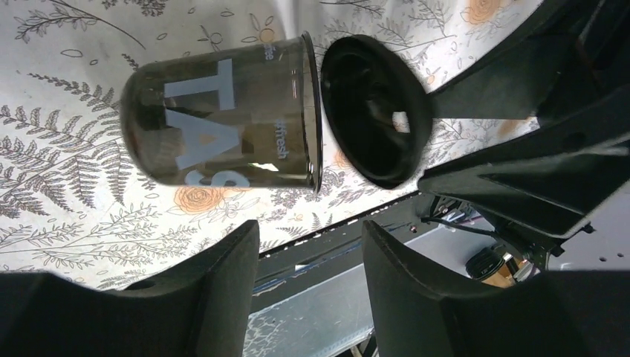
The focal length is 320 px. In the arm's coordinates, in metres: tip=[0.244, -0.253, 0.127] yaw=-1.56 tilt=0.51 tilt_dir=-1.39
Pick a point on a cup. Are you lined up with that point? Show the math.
Cup: at (221, 115)
Going straight down, the gripper lands at: (233, 103)
Error right in the picture ≈ -0.023 m
Error up in the picture ≈ 0.042 m (as if seen from straight overhead; perspective puts the point's pixel below the landing spot)
Picture right, in the arm's axes = (cos(yaw), sin(yaw)) = (cos(-1.56), sin(-1.56)) = (0.011, -1.000)
Picture up, in the arm's axes = (-sin(yaw), cos(yaw)) = (1.000, 0.011)
Move = error right × picture right + error up × picture up = -0.023 × (0.011, -1.000) + 0.042 × (1.000, 0.011) = (0.042, 0.023) m
Target = tip + move = (0.244, -0.253) + (0.042, 0.023) = (0.286, -0.230) m
Distance to move = √(0.042² + 0.023²) = 0.048 m
Lined up (within 0.02 m)? 0.048 ≥ 0.02, so no
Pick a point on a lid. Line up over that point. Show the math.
Lid: at (373, 88)
Going straight down, the gripper lands at: (233, 103)
Error right in the picture ≈ 0.057 m
Error up in the picture ≈ 0.033 m
Picture right, in the arm's axes = (cos(yaw), sin(yaw)) = (cos(-1.56), sin(-1.56)) = (0.011, -1.000)
Picture up, in the arm's axes = (-sin(yaw), cos(yaw)) = (1.000, 0.011)
Move = error right × picture right + error up × picture up = 0.057 × (0.011, -1.000) + 0.033 × (1.000, 0.011) = (0.034, -0.057) m
Target = tip + move = (0.244, -0.253) + (0.034, -0.057) = (0.278, -0.310) m
Distance to move = √(0.034² + (-0.057)²) = 0.066 m
Lined up before moving (within 0.02 m)? 0.066 ≥ 0.02, so no
